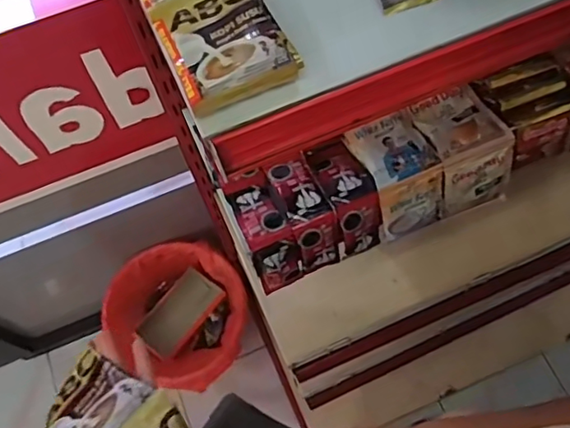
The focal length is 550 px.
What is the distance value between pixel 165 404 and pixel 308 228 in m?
0.27

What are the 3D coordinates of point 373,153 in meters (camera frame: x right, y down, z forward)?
(0.102, -0.070, 0.645)

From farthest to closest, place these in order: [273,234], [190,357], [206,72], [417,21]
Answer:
[190,357] → [273,234] → [417,21] → [206,72]

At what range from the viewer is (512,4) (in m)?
0.49

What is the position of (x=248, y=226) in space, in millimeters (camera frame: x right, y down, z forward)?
(-41, 15, 630)

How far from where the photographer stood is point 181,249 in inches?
50.43

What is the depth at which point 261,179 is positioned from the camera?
2.185 feet

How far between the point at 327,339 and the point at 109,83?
49.6 cm

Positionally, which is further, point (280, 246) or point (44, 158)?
point (44, 158)

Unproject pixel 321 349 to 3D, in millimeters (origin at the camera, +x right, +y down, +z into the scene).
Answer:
(54, 203, 830)

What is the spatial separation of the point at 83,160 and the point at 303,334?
46.5 centimetres

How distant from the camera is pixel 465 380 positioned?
1.34 m

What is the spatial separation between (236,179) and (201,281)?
0.71m

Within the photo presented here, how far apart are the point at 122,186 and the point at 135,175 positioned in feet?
0.14

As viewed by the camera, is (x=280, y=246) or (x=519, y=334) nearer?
(x=280, y=246)

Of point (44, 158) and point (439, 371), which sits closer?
point (44, 158)

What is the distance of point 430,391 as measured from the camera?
133.7 centimetres

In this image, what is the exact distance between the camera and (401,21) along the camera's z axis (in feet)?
1.55

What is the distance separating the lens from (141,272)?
4.277 ft

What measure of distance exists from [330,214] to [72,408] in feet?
1.08

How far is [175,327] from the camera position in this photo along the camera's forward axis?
1289mm

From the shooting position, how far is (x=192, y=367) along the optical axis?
1276mm

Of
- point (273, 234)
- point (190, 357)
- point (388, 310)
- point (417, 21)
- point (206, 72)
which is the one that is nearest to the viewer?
point (206, 72)
